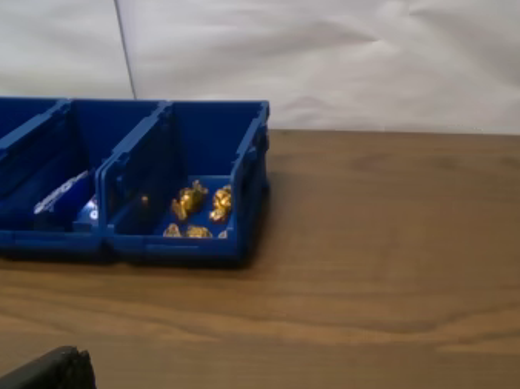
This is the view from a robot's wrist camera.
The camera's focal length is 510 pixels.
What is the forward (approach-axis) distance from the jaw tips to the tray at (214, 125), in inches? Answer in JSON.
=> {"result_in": 15}
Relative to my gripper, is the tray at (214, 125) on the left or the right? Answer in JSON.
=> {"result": "left"}
